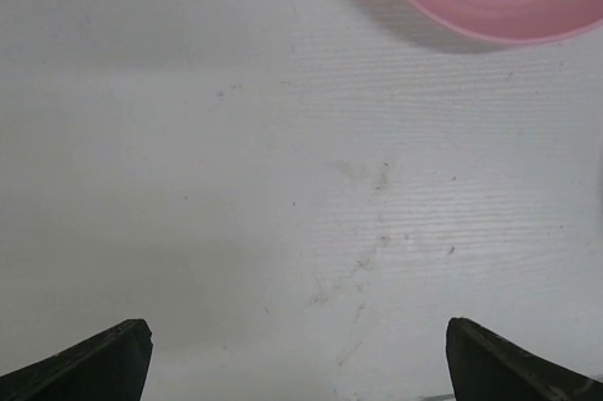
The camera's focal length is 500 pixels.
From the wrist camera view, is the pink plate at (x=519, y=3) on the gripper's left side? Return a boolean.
false
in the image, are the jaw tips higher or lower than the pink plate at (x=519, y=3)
lower
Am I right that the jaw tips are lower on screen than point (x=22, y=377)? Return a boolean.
false
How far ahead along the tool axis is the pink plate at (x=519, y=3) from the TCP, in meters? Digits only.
0.163
